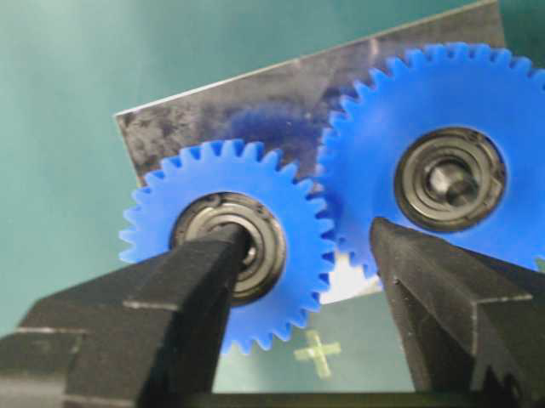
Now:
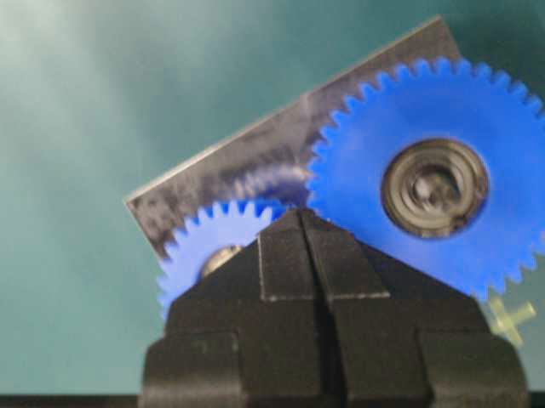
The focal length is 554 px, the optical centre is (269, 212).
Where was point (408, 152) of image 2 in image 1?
[429, 137]
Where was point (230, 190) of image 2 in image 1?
[230, 128]
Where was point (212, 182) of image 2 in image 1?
[213, 115]
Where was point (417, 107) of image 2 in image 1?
[454, 90]
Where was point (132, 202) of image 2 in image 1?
[123, 117]
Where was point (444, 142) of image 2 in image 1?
[467, 133]
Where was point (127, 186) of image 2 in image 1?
[120, 99]
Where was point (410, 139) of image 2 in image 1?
[438, 122]
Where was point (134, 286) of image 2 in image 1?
[106, 205]
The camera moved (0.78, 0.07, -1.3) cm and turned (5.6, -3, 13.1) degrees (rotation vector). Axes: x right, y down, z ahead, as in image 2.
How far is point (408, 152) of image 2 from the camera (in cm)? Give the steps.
In image 1: (429, 137)
Lens distortion: small
With the camera's turn undone = (429, 137) rotated by (-5.6, 3, -13.1) degrees = (443, 153)
Disparity in x = 443 − 408 = 35 px
Pixels from centre = 443 − 269 = 174 px
Depth = (focal length × move right − pixels from centre × move ahead) / disparity = (554 × 0.78 − 174 × (-1.3)) / 35 = (432.12 − (-226.2)) / 35 = 658.32 / 35 = 18.8 cm
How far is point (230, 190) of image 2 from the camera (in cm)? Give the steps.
In image 1: (230, 128)
Lens distortion: small
With the camera's turn undone = (230, 128) rotated by (-5.6, 3, -13.1) degrees = (247, 190)
Disparity in x = 247 − 230 = 17 px
Pixels from centre = 247 − 269 = -22 px
Depth = (focal length × move right − pixels from centre × move ahead) / disparity = (554 × 0.78 − (-22) × (-1.3)) / 17 = (432.12 − 28.6) / 17 = 403.52 / 17 = 23.7 cm
